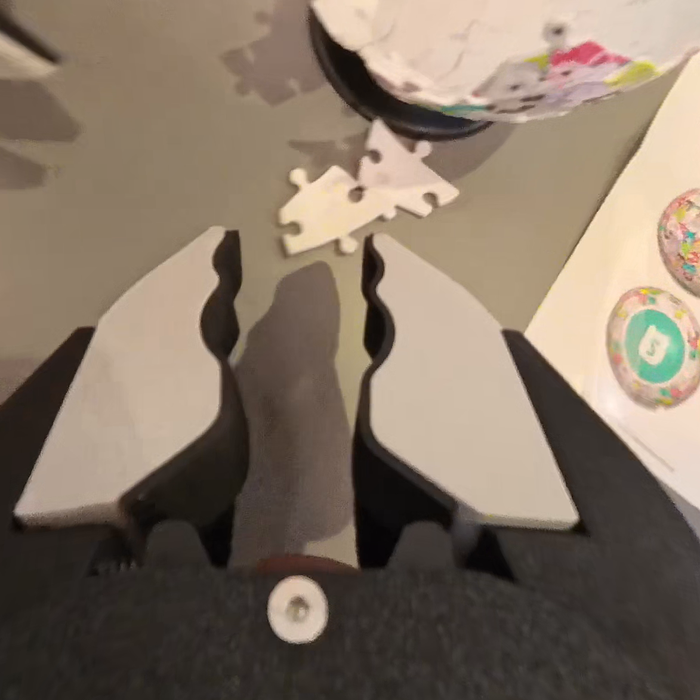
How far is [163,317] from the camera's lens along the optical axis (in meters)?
0.09

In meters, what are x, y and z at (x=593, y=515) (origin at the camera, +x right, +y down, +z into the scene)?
(0.031, 0.020, 0.070)

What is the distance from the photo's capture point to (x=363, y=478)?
0.262ft

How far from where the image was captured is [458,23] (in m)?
0.17

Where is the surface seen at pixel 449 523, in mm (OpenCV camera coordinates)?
(13, 22, 70)

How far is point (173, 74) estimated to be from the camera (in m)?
0.15

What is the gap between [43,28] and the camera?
0.14m

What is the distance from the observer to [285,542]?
0.526ft

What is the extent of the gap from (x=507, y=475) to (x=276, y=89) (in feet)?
0.50

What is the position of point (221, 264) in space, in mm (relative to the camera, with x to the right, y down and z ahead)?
(-30, -21, 108)

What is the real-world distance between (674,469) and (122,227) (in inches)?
8.44

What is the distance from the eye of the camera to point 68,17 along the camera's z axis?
0.14 metres

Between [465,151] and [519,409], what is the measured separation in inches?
5.21

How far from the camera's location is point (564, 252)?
0.624 ft

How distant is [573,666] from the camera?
0.05 m
